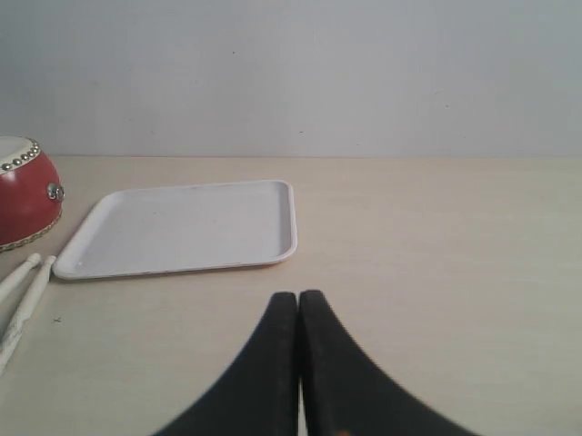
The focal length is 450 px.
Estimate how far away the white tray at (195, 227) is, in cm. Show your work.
Real span ≈ 26.4 cm
Opposite edges: (74, 236), (294, 220)
Span in pixels = √((294 − 74)² + (236 − 220)²) = 221 px
Distance from the camera = focal length × real span / span in pixels = 450 × 26.4 / 221 = 53.8 cm
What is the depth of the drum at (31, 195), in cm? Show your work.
Real span ≈ 12.3 cm
Opposite edges: (31, 140), (31, 241)
Span in pixels = 241 − 140 = 101 px
Distance from the camera = focal length × real span / span in pixels = 450 × 12.3 / 101 = 54.8 cm
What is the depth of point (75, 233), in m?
0.562
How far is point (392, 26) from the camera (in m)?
0.599
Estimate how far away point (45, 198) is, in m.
0.545
